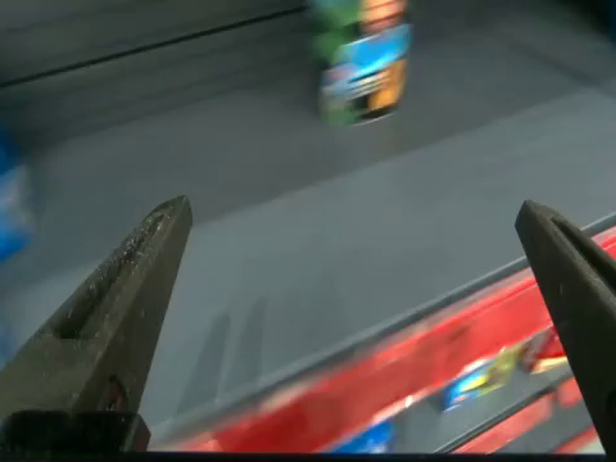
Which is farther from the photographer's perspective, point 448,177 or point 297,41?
point 297,41

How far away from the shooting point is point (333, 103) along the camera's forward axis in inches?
13.38

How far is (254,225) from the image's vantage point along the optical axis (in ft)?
0.88

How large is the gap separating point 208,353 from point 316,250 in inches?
3.27

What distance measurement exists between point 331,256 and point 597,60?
309 millimetres

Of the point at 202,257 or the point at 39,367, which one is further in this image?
the point at 202,257

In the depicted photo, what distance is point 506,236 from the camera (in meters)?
0.24

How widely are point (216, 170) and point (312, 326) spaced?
0.15 m

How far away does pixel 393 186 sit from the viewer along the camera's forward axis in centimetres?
27.9

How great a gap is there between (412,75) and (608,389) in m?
0.33

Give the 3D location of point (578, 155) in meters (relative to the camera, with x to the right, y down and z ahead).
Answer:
(0.185, -0.051, 0.281)

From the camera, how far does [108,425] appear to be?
0.07m

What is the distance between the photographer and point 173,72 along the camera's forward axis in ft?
1.21

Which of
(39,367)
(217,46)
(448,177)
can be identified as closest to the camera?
(39,367)

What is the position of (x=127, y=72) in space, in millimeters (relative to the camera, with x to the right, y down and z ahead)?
(-151, -133, 358)

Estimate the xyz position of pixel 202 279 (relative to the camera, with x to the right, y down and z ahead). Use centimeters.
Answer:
(-6.1, 2.8, 24.4)

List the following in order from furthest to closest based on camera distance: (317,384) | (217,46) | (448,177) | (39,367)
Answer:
1. (217,46)
2. (448,177)
3. (317,384)
4. (39,367)

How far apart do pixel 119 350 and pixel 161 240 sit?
0.03 metres

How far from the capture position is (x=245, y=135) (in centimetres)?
33.2

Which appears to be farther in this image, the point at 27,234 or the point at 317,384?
the point at 27,234

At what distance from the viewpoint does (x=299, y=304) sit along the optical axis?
0.23m

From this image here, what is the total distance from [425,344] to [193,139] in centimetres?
23.1

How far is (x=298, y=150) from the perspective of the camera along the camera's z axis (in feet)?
1.03
